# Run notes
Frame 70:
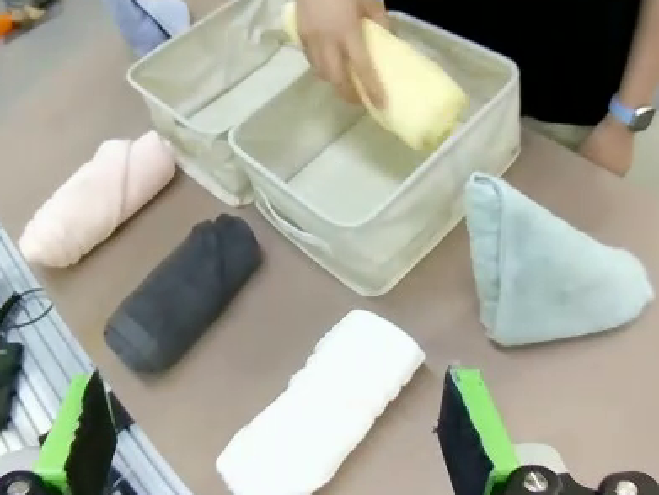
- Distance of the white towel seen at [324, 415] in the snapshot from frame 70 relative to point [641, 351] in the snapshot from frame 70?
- 33.2 cm or so.
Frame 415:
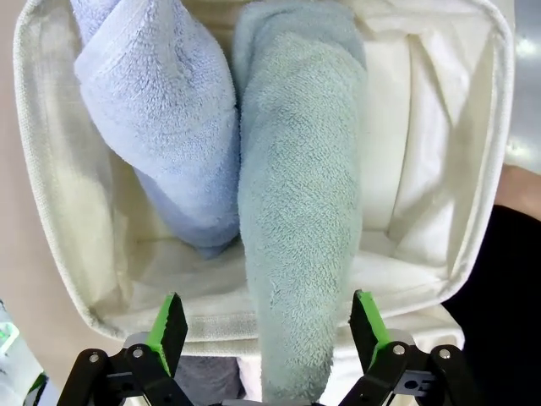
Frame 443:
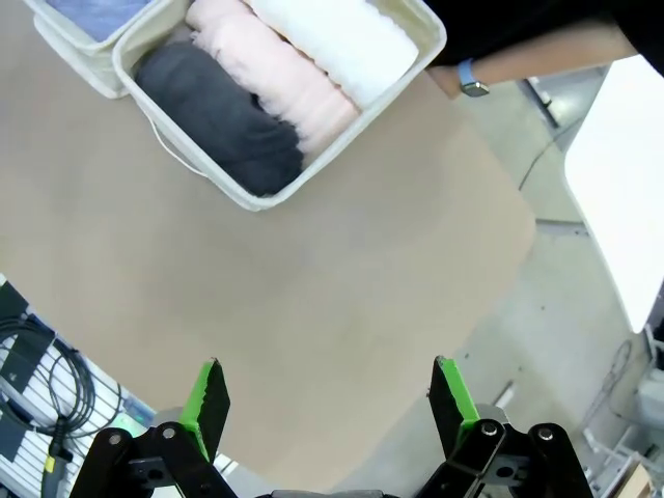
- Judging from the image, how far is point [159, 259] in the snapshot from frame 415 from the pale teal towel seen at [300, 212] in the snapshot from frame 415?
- I'd say 17.9 cm.
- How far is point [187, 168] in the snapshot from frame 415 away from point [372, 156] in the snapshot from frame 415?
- 17.4 cm or so.
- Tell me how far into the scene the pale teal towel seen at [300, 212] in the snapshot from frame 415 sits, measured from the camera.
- It's 12.9 cm away.
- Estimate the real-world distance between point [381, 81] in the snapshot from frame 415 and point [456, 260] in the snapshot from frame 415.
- About 16.2 cm, straight-line.
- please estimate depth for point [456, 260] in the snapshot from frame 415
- 20.8 cm from the camera.
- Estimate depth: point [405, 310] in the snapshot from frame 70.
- Depth: 66.1 cm.
